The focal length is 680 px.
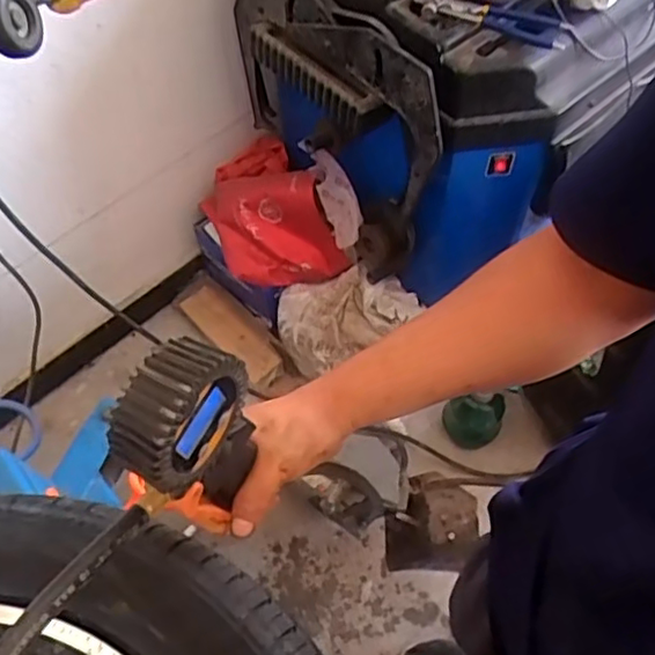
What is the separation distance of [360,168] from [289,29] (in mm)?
280

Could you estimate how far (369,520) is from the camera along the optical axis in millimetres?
1363

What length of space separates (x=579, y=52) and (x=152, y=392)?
1.00 meters

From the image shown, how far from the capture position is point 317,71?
43.49 inches

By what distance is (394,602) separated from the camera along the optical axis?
1.35 metres

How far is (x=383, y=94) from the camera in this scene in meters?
1.09

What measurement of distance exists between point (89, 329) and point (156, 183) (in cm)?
38.3

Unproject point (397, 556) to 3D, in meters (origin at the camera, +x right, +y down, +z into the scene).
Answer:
(0.122, 0.398, 1.180)

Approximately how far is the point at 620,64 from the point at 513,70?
0.25 m

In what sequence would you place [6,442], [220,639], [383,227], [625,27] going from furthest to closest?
1. [6,442]
2. [383,227]
3. [625,27]
4. [220,639]

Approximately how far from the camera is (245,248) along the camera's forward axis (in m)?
1.44

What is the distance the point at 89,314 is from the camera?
4.986 ft

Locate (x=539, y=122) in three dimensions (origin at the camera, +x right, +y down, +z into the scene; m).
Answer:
(0.339, -0.328, 1.080)

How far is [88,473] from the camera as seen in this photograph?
3.836 feet

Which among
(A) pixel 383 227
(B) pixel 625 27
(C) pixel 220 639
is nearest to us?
(C) pixel 220 639

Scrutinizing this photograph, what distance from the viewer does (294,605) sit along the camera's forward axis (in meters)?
1.36

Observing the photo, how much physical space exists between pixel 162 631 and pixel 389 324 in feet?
3.54

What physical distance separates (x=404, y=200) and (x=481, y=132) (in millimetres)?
214

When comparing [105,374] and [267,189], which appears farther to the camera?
[105,374]

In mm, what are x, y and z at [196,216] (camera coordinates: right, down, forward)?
(-308, -259, 1588)

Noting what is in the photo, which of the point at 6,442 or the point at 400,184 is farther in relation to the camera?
the point at 6,442

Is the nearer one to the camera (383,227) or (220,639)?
(220,639)

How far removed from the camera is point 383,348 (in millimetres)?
499
